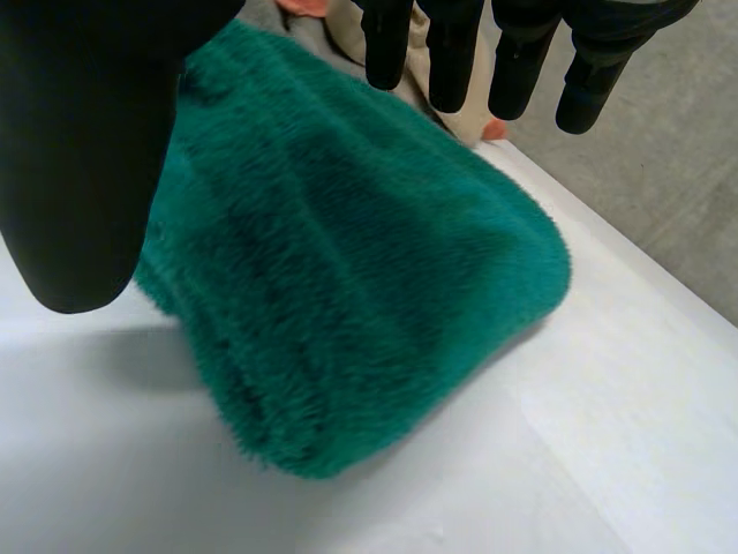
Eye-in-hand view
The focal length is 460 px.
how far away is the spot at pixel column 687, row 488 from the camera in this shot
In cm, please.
Depth: 21.1cm.
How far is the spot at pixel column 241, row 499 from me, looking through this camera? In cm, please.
I'd estimate 12.8cm.
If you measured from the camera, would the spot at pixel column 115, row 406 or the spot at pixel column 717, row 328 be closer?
The spot at pixel column 115, row 406 is nearer the lens.
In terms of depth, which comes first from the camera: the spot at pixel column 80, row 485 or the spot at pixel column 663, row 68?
The spot at pixel column 80, row 485, by the look of it.
